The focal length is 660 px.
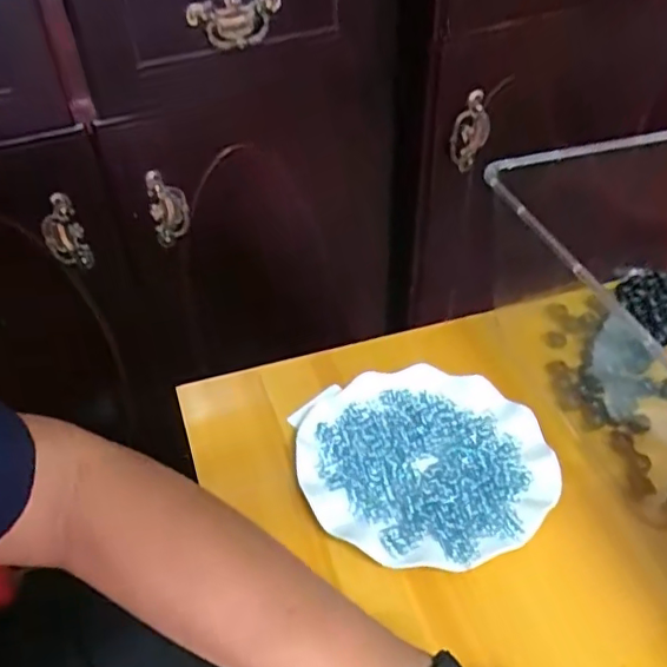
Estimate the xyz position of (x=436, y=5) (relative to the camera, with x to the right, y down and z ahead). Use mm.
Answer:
(99, -316, 691)

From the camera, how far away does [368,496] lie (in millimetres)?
469

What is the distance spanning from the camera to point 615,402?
0.537m

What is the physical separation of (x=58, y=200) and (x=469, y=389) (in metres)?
0.450

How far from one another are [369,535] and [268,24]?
0.480 meters

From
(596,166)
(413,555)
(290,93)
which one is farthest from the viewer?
(596,166)

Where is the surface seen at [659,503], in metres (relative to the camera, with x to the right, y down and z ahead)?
(0.235, 0.123, 0.472)

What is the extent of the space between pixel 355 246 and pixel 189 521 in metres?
0.590

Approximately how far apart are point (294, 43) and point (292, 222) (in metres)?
0.204

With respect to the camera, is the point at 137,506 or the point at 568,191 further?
the point at 568,191

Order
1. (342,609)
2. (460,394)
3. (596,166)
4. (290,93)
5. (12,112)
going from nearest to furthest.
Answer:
(342,609) < (460,394) < (12,112) < (290,93) < (596,166)

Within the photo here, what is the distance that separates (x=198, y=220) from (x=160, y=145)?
0.107 m

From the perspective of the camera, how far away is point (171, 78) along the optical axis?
665 mm

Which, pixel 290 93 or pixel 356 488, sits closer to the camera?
pixel 356 488

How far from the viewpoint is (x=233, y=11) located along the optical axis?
0.632 m

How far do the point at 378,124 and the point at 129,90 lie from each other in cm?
28.3

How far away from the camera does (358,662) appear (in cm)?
28.4

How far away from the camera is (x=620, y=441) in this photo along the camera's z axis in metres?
0.513

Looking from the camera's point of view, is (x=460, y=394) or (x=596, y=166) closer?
(x=460, y=394)

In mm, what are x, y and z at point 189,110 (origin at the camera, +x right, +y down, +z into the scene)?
(-147, -223, 698)

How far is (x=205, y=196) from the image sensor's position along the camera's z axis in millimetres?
774

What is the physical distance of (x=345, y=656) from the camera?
0.935ft

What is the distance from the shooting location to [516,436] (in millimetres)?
502
